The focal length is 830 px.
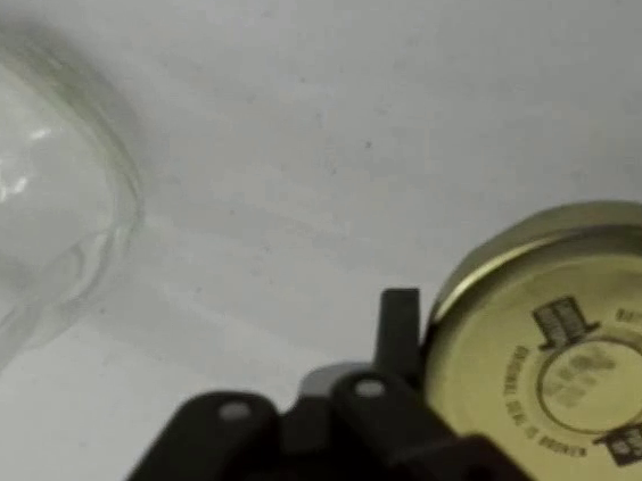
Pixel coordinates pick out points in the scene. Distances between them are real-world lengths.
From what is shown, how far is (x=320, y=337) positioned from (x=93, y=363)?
0.075 m

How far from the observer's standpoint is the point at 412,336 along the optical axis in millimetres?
138

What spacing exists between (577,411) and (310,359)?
0.375 ft

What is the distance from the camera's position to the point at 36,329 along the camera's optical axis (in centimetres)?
26.5

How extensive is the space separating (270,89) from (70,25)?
0.052 meters

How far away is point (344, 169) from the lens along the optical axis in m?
0.215

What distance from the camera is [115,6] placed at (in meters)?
0.212

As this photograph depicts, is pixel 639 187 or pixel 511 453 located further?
pixel 639 187

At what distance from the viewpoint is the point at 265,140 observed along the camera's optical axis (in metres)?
0.217

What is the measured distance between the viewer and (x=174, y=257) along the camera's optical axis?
9.56 inches

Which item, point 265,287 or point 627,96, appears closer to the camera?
point 627,96

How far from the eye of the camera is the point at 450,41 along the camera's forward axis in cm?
19.2

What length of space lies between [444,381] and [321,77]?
90 mm

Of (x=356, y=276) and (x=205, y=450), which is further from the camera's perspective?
(x=356, y=276)

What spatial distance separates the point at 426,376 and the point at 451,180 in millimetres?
74

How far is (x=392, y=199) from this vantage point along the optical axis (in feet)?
0.707

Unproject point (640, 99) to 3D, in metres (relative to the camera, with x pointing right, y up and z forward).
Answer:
(0.074, 0.033, 0.185)

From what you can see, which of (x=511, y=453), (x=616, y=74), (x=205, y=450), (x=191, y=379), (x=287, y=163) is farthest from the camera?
(x=191, y=379)

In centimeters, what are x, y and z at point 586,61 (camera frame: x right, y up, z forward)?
(6.1, 4.1, 18.5)

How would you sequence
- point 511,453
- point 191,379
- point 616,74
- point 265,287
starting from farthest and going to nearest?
point 191,379
point 265,287
point 616,74
point 511,453

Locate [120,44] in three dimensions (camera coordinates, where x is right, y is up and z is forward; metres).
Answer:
(-0.049, 0.048, 0.216)

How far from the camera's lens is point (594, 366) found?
5.52 inches

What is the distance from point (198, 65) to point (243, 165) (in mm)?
28
